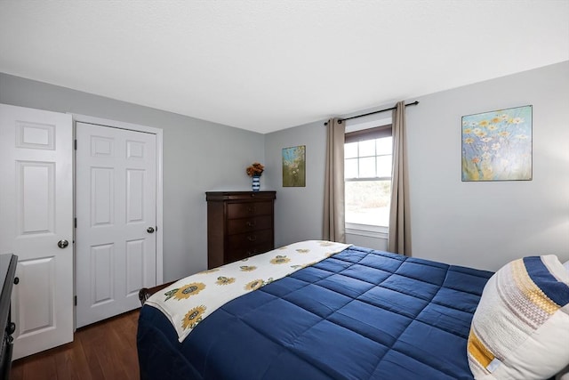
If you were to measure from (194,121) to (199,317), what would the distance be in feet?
9.27

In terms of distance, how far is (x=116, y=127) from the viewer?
8.69 ft

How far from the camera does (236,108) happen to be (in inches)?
117

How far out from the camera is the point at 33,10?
1356 mm

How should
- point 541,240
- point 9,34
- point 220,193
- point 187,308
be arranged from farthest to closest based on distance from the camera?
point 220,193, point 541,240, point 9,34, point 187,308

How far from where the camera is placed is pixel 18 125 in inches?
77.8

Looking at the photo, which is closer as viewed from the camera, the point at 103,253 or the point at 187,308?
the point at 187,308

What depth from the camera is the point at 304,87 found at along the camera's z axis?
241cm

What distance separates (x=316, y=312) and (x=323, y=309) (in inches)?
1.8

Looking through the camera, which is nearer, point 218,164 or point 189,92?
point 189,92

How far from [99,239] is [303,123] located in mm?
3009

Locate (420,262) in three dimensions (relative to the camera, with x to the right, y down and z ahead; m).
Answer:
(1.11, 0.59, 1.91)

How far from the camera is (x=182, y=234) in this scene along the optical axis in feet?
10.5

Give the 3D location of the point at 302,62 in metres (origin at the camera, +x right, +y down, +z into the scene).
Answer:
(0.15, -1.04, 1.93)

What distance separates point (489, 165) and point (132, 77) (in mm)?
3444

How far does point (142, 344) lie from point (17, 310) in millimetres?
1532

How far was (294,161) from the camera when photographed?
12.5ft

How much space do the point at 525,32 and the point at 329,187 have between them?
7.33 ft

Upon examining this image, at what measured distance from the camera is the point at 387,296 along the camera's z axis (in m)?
1.34

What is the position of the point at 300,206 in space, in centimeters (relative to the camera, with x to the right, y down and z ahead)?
(26, 25, 374)

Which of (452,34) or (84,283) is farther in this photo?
(84,283)

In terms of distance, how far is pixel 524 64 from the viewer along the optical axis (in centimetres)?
197

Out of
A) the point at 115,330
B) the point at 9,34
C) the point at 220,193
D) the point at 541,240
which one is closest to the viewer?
the point at 9,34
